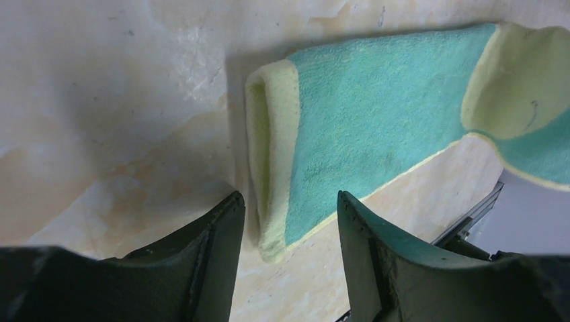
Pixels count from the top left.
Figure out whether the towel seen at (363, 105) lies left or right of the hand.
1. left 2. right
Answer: 2. right
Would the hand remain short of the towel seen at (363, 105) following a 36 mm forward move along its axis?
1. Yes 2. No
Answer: 1. Yes
